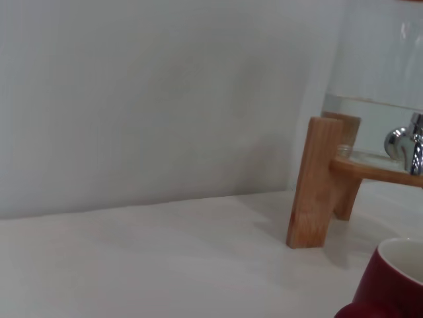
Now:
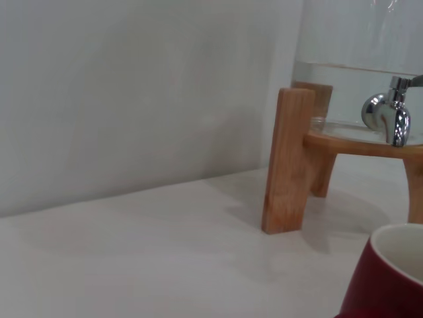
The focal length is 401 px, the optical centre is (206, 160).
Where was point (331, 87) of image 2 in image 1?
[359, 118]
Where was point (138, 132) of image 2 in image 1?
[179, 148]
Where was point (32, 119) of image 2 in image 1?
[93, 130]
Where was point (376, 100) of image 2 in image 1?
[398, 132]
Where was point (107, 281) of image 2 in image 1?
[150, 272]
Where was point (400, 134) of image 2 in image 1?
[417, 163]
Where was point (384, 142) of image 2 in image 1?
[404, 171]
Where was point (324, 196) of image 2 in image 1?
[347, 219]
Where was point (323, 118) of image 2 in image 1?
[350, 146]
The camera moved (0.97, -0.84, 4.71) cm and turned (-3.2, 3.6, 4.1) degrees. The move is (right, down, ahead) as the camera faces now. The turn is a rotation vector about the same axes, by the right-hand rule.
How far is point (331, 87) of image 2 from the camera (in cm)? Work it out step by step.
In image 1: (359, 118)
Lens distortion: small
Without the rotation = (359, 118) rotated by (3.2, -3.6, -4.1) degrees = (328, 87)
Disparity in x = 328 - 331 = -3 px, too small to triangulate
Estimated depth ~ 36.8 cm
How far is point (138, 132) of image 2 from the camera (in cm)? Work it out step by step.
In image 1: (179, 148)
Lens distortion: small
Without the rotation = (179, 148) rotated by (3.2, -3.6, -4.1) degrees = (152, 128)
Disparity in x = 152 - 138 = 14 px
Pixels from centre = 152 - 206 = -54 px
Depth = (focal length * move right - pixels from centre * move ahead) / disparity = (401 * 0.97 - (-54) * 4.71) / 14 = (388.97 - (-254.34)) / 14 = 643.31 / 14 = 46.0 cm
